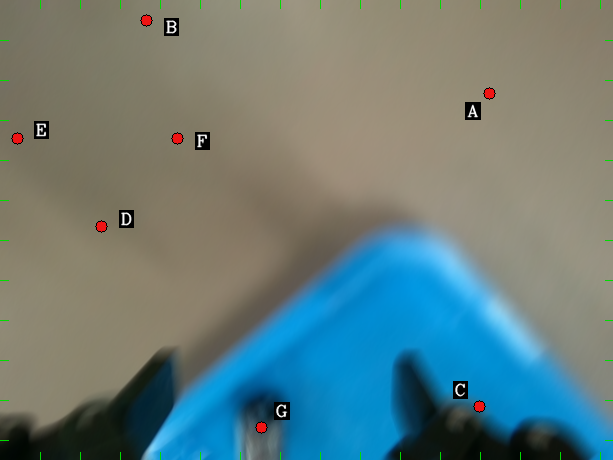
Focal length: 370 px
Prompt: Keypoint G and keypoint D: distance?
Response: 15.5 centimetres.

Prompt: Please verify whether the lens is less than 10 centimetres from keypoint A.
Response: No.

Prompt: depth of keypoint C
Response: 22.3 centimetres.

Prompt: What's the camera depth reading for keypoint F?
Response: 21.0 centimetres.

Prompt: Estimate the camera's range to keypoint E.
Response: 22.0 centimetres.

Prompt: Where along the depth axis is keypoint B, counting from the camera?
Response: 19.8 centimetres.

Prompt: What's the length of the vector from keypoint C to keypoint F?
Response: 24.0 centimetres.

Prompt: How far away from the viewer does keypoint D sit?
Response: 22.7 centimetres.

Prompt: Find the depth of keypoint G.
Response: 21.7 centimetres.

